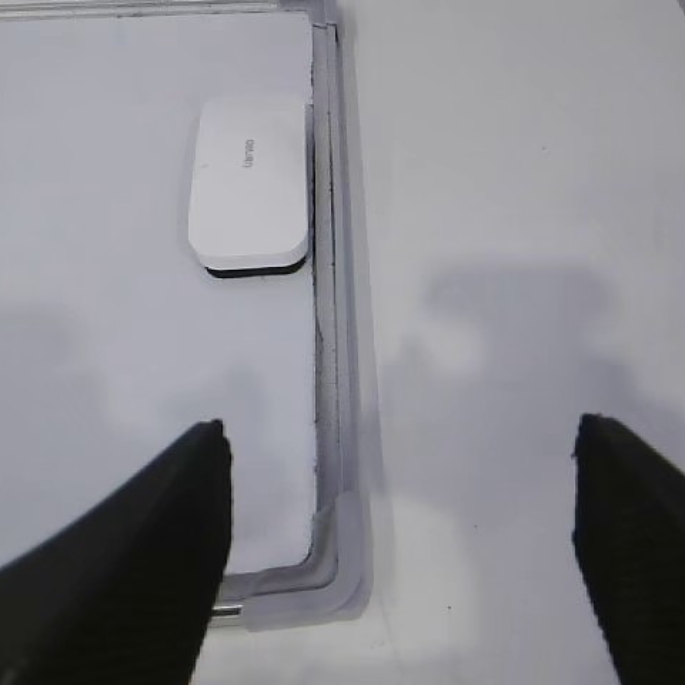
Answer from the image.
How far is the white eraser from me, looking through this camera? The depth is 37.2 centimeters.
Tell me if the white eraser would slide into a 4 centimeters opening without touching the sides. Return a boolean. false
